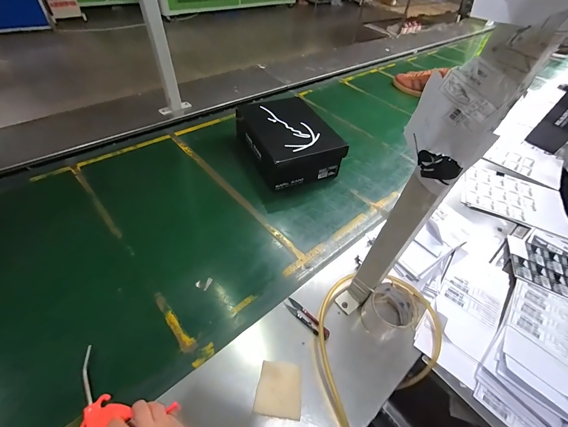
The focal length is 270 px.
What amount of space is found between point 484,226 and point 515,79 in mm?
628

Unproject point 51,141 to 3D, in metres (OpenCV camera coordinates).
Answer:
(-0.766, -0.236, 0.889)

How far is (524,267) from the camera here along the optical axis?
62.4cm

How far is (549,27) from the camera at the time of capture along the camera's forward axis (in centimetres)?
18.6

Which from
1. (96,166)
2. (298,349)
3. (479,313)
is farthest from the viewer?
(96,166)

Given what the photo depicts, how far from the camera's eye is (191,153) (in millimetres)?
862

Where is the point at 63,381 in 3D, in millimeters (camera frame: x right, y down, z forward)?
(-366, 279, 448)

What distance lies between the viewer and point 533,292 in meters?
0.576

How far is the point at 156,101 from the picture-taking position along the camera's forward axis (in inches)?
39.53

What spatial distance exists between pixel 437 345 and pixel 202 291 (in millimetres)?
466

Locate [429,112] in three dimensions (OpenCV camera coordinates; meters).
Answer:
(0.156, -0.108, 0.288)

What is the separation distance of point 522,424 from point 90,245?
3.000 ft

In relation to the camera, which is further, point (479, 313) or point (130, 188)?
point (130, 188)

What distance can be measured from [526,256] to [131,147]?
1.141 metres

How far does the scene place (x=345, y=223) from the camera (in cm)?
72.7

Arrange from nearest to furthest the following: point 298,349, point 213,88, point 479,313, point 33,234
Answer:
point 298,349, point 479,313, point 33,234, point 213,88

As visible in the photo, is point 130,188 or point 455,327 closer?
point 455,327

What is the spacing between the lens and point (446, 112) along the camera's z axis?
0.869ft

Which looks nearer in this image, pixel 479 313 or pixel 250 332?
pixel 250 332

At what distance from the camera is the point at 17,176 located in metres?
0.726

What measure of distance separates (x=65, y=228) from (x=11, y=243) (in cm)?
11.3

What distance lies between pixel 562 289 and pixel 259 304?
0.667 meters

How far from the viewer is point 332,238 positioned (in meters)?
0.679
